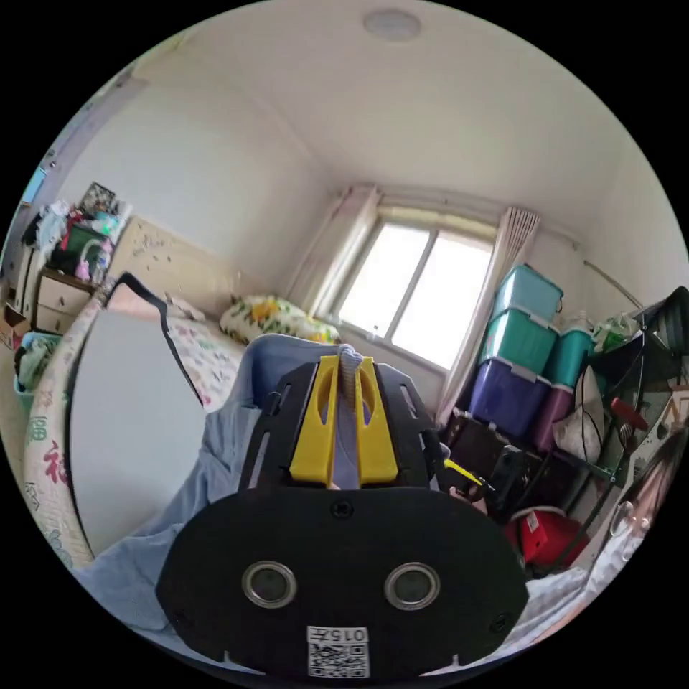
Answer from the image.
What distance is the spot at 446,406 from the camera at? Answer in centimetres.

126.2

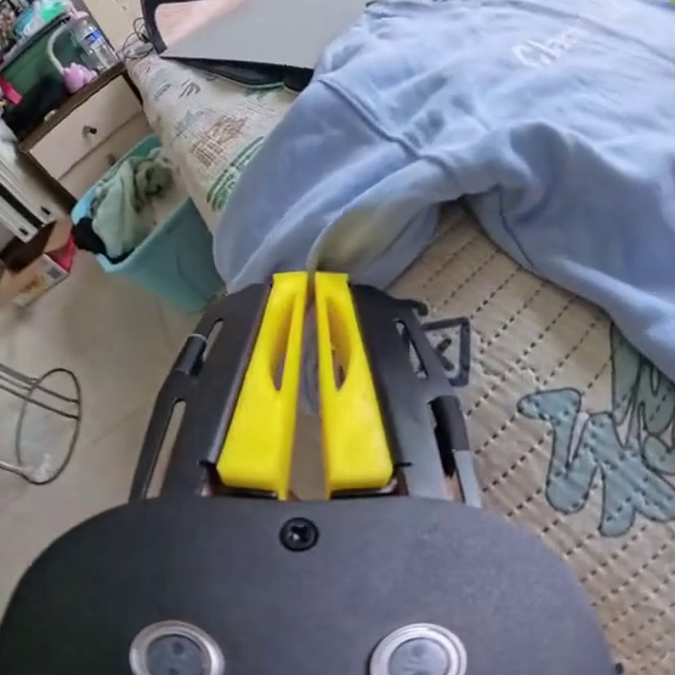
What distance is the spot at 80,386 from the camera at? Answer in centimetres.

81.6

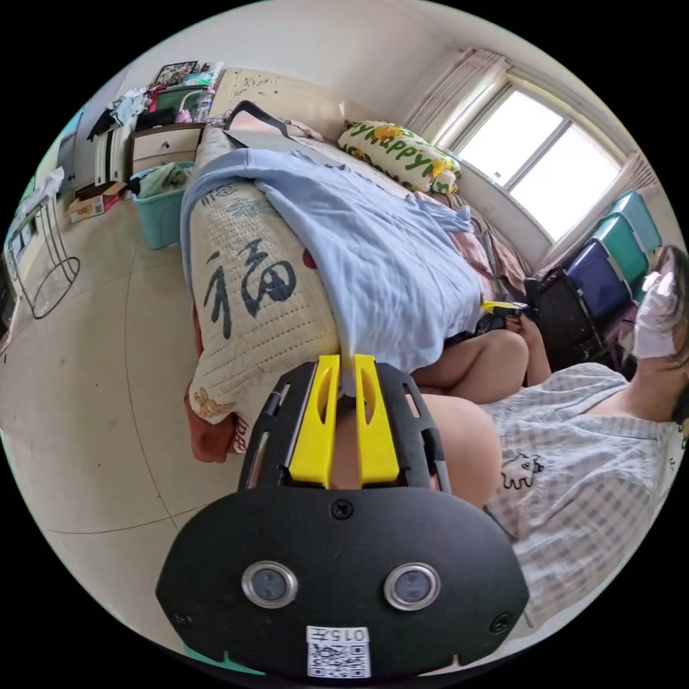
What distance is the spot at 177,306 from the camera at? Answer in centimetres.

51.3

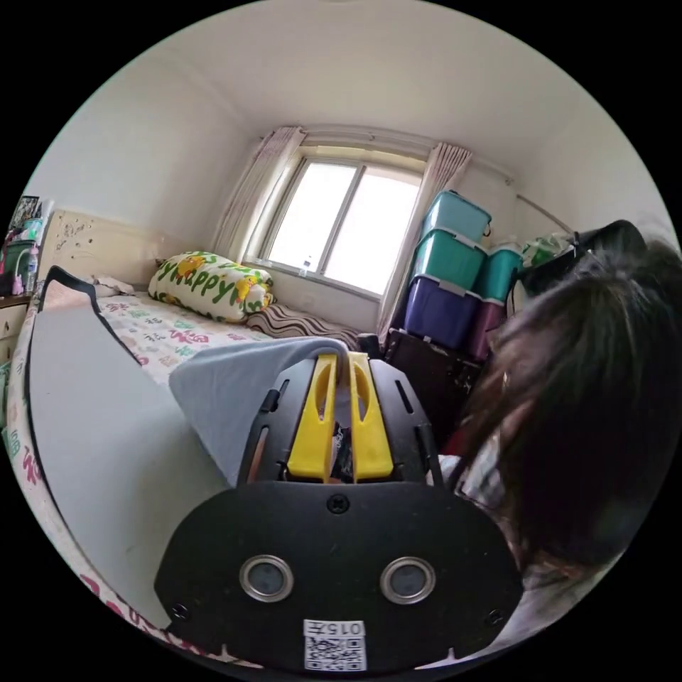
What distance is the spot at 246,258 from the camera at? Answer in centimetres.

175.4

